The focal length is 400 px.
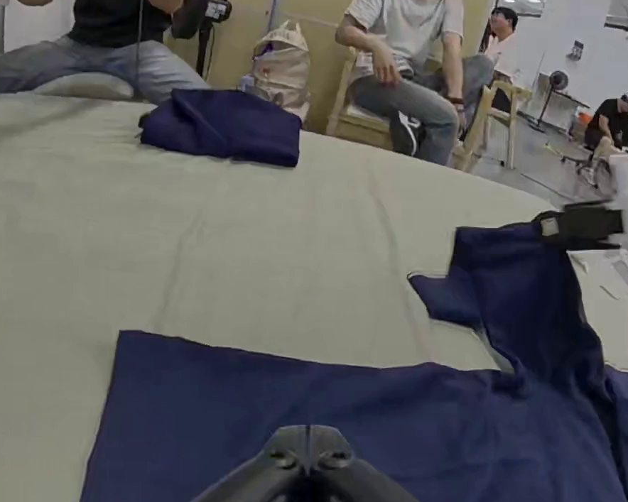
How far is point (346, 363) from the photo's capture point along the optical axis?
0.383m

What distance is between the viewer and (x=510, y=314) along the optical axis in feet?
1.482

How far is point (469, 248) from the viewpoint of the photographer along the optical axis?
506 mm

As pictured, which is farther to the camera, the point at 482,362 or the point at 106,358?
the point at 482,362

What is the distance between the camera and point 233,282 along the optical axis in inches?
17.64

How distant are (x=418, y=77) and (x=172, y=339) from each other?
150.4 cm

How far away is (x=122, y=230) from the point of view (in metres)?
0.480

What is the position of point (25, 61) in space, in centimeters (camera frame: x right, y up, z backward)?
(-90.0, 59.9, -96.4)

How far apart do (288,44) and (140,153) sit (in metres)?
1.245

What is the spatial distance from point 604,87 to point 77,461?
9101mm

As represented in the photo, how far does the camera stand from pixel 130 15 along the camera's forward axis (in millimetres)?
1017

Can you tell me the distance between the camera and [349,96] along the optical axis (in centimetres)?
150.8

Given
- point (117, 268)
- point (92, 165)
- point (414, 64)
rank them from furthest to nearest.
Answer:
point (414, 64), point (92, 165), point (117, 268)

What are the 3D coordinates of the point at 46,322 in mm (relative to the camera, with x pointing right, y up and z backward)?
(-258, -68, -330)

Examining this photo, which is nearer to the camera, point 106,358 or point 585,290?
point 106,358

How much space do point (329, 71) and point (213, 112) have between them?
46.02 inches

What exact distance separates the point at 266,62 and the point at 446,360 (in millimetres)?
1601

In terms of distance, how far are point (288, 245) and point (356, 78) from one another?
1182mm

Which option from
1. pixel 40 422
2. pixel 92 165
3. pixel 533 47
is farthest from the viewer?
pixel 533 47

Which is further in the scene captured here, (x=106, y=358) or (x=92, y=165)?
(x=92, y=165)

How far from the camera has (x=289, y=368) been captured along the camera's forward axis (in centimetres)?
35.5

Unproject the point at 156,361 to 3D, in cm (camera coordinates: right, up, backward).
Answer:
(-13.8, -9.7, -32.8)

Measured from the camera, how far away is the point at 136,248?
0.457 metres
